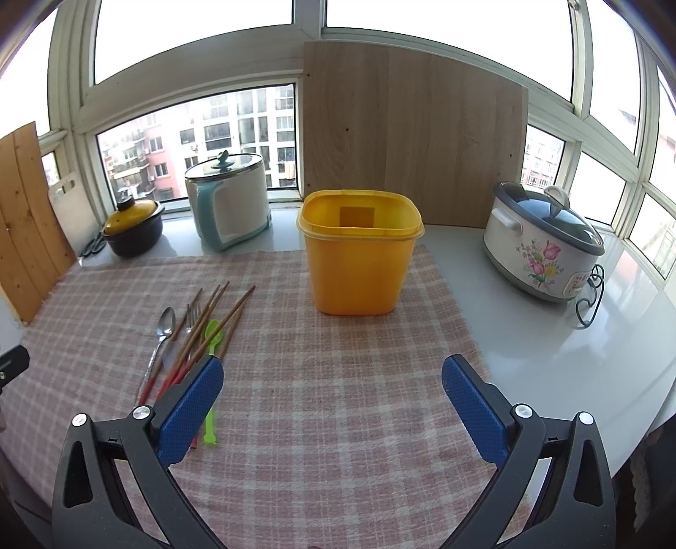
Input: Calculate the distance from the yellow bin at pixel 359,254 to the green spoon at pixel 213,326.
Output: 219 mm
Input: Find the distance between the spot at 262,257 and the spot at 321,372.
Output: 251 mm
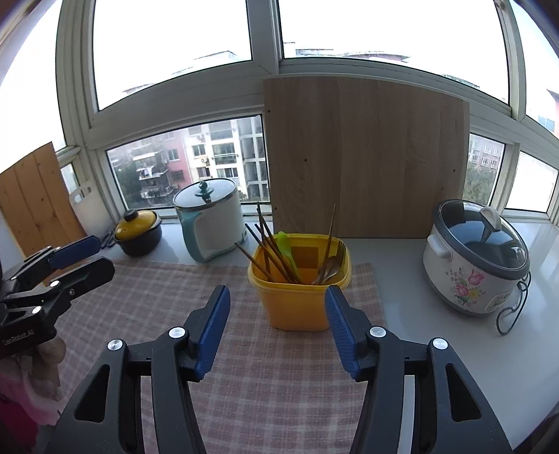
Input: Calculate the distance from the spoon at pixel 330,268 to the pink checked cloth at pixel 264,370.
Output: 204 mm
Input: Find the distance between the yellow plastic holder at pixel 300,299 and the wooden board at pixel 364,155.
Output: 367 mm
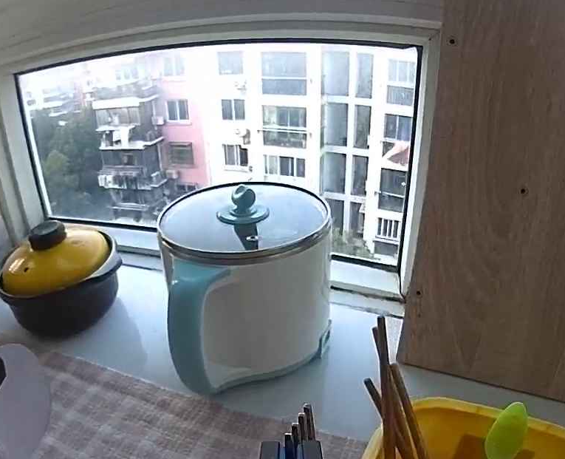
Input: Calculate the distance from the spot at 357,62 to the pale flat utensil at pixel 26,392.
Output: 456 mm
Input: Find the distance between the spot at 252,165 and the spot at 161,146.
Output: 144 mm
